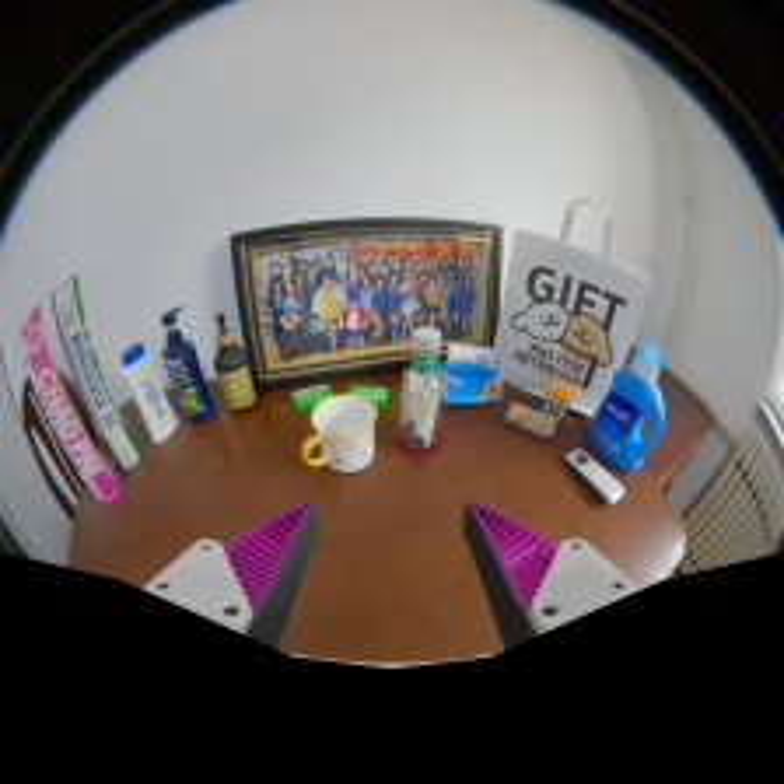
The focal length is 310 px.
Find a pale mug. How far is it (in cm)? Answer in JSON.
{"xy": [344, 435], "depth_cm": 41.0}
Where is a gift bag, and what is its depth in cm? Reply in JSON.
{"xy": [572, 323], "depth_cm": 52.7}
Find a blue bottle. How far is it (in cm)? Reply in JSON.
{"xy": [631, 411], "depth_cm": 42.2}
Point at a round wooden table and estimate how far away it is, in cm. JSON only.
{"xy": [386, 561], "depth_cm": 34.7}
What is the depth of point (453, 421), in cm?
57.3
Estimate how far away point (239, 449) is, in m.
0.493
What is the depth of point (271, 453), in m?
0.493
